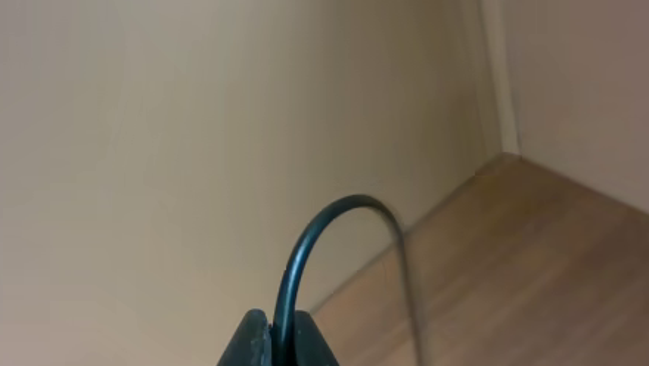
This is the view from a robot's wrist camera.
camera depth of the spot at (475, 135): 760 millimetres
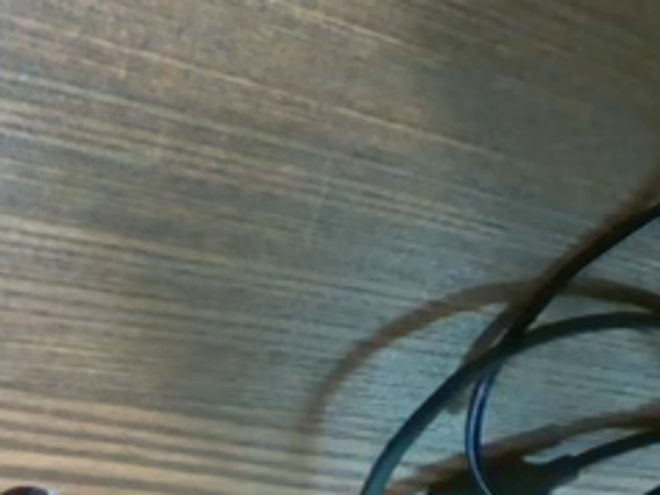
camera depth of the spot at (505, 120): 168 millimetres
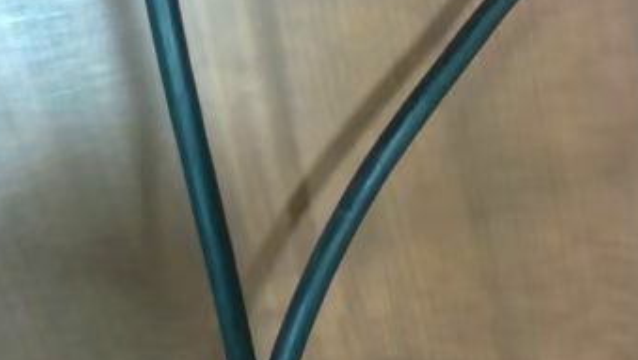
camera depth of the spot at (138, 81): 109 millimetres
